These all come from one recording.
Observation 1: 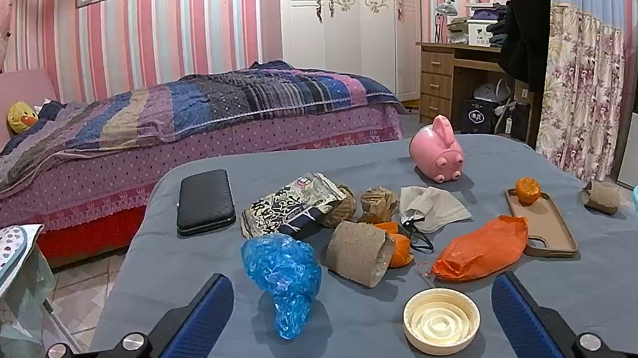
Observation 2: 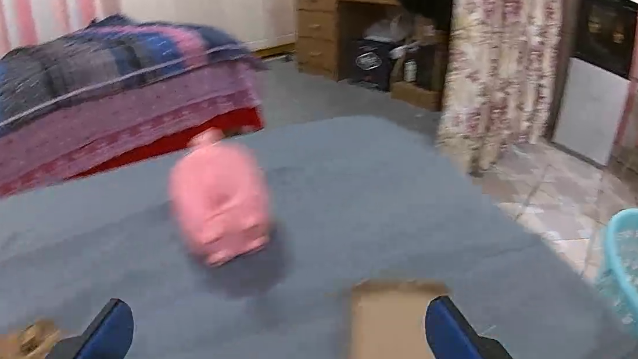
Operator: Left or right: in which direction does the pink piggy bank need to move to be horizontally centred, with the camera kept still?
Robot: right
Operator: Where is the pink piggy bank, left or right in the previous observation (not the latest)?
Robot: right
